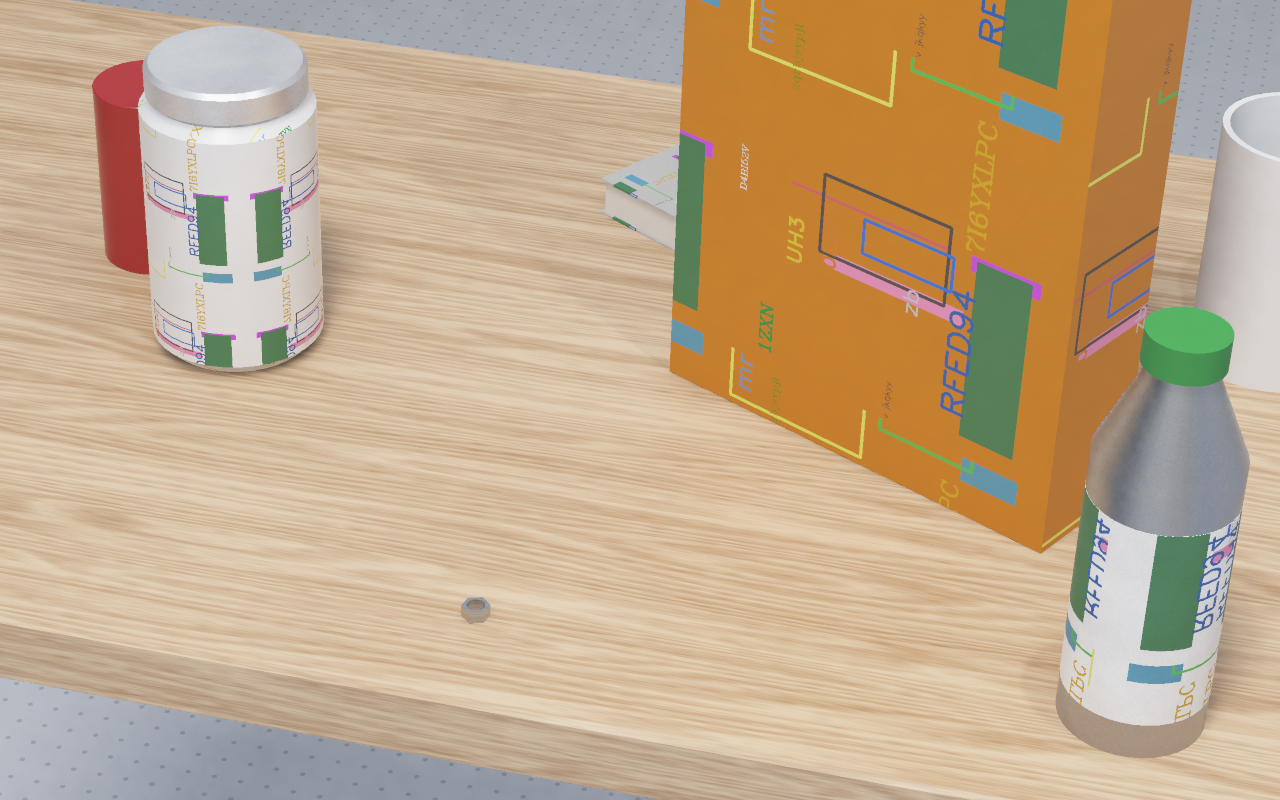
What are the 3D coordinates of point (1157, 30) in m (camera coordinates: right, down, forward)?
(0.186, -0.133, 1.053)

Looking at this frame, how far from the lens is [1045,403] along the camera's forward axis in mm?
1115

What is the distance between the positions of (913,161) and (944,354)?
8.0cm

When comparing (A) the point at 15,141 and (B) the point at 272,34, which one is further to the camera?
(A) the point at 15,141

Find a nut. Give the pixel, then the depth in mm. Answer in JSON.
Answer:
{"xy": [473, 606], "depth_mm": 1106}

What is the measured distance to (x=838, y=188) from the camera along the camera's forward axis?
114.3cm

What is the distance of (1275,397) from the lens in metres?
1.25

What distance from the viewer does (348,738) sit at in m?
1.08

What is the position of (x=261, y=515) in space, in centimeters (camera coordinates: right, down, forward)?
(-14.9, 4.6, 115.4)

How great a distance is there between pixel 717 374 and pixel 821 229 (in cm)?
10.1

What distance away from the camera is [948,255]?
111.8 centimetres

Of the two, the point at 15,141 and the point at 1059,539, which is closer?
the point at 1059,539

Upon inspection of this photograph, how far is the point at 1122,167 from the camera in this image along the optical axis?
1.07m

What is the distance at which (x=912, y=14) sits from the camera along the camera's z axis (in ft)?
3.55

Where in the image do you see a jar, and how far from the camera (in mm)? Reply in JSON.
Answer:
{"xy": [231, 197], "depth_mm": 1190}

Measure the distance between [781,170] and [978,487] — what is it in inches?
5.81

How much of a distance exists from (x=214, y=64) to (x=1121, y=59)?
37.6 cm

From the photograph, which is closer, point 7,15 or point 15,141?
point 15,141

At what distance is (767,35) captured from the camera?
113.6cm
